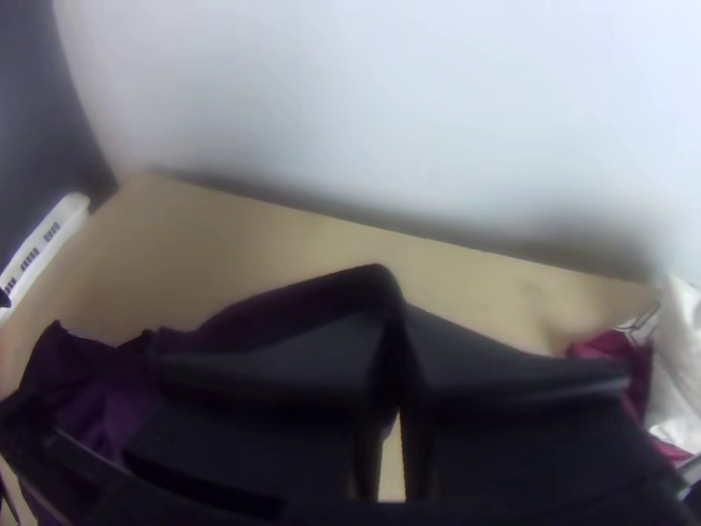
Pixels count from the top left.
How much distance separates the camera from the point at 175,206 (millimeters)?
569 mm
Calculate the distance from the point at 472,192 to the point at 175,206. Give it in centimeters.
53 cm
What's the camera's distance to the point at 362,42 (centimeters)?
37 cm
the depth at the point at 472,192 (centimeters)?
47 cm
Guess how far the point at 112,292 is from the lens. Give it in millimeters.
445 mm
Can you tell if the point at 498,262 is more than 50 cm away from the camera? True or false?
false
